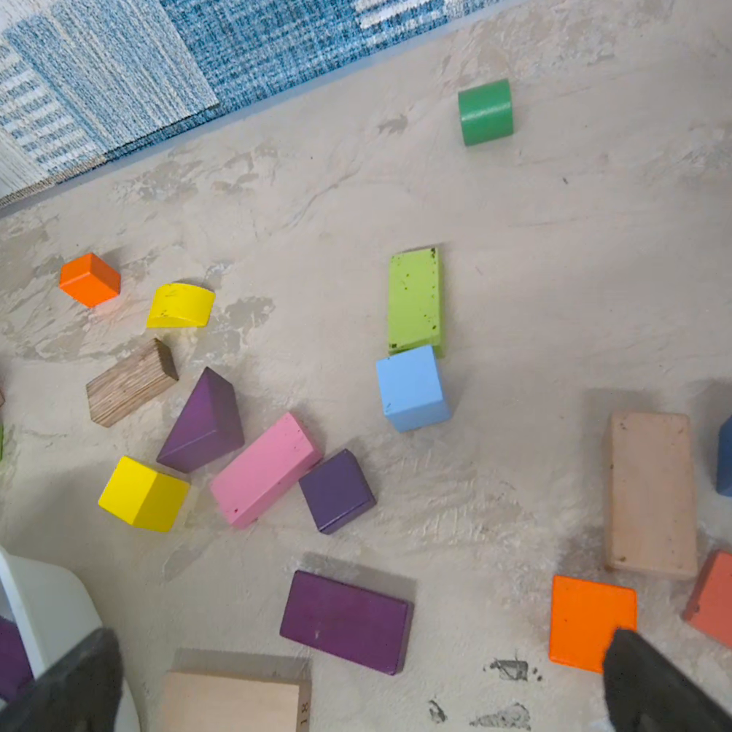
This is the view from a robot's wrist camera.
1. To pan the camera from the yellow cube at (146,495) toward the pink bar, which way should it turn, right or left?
right
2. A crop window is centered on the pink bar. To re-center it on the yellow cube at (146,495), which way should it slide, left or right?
left
